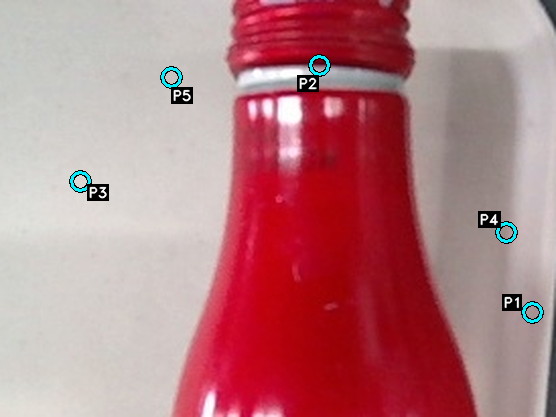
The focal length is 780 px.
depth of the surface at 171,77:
18.1 cm.
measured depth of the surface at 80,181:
18.5 cm.
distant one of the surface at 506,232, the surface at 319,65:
The surface at 506,232.
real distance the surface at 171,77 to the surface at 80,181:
3.1 cm.
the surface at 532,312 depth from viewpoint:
16.2 cm.
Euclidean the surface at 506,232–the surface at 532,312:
1.8 cm.
